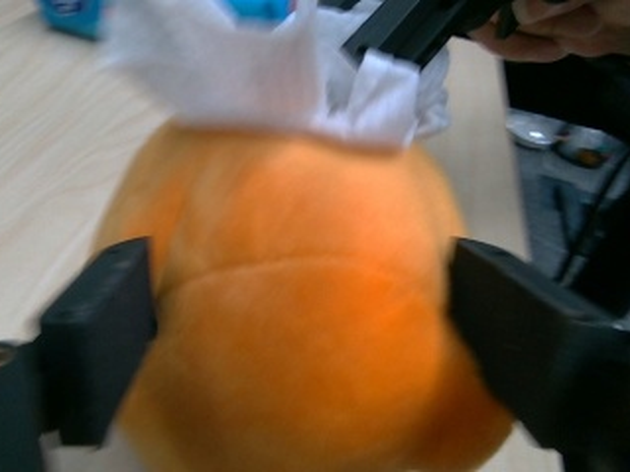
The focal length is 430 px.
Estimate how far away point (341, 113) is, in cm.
10.6
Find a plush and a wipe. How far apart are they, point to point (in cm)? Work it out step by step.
Plush: pixel (310, 374), depth ≈ 8.4 cm
Wipe: pixel (243, 73), depth ≈ 10.1 cm
Offset in the image plane ≈ 6.7 cm
Depth offset = 10.1 − 8.4 = 1.7 cm
Straight-line distance = √(offset in the image plane² + depth offset²) = √(6.7² + 1.7²) = 6.9 cm
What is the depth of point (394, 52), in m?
0.111
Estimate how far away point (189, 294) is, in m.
0.082
